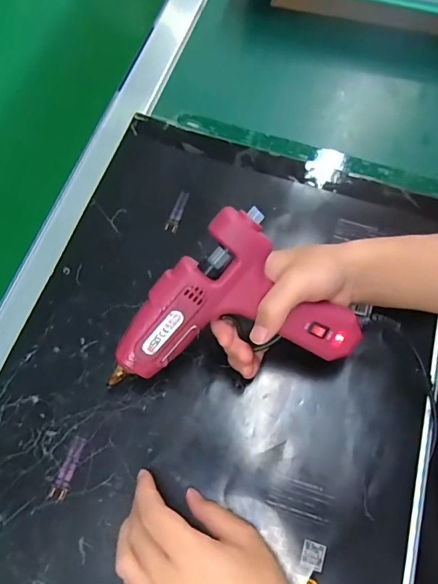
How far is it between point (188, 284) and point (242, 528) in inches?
6.99

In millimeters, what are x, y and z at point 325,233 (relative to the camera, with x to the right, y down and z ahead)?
(107, -59, 452)

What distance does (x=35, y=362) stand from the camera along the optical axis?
0.390 meters

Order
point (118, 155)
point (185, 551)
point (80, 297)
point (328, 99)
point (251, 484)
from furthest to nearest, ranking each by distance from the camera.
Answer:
point (328, 99), point (118, 155), point (80, 297), point (251, 484), point (185, 551)

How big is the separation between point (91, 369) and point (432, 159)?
0.417 m

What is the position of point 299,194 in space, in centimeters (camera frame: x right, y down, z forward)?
(8.3, -10.1, 46.8)

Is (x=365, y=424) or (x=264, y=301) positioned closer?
(x=264, y=301)

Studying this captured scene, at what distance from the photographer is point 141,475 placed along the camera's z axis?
0.319 metres

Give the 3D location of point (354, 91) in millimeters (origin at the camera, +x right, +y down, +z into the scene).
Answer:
(159, -236, 533)

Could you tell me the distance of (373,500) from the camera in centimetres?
34.7

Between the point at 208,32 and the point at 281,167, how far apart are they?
203 millimetres

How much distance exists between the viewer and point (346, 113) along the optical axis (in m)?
0.517

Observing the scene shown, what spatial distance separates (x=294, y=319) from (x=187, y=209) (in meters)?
0.182

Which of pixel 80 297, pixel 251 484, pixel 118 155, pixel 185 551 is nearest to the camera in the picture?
pixel 185 551

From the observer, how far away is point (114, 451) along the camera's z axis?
362 millimetres

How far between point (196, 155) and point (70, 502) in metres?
0.349

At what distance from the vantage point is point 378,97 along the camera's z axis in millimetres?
528

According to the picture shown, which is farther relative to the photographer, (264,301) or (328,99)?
(328,99)

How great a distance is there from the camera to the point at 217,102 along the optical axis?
20.19 inches

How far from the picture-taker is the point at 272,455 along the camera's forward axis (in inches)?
14.19

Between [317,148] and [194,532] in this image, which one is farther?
[317,148]

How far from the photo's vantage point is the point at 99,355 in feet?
1.296

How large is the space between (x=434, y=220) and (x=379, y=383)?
0.178 meters
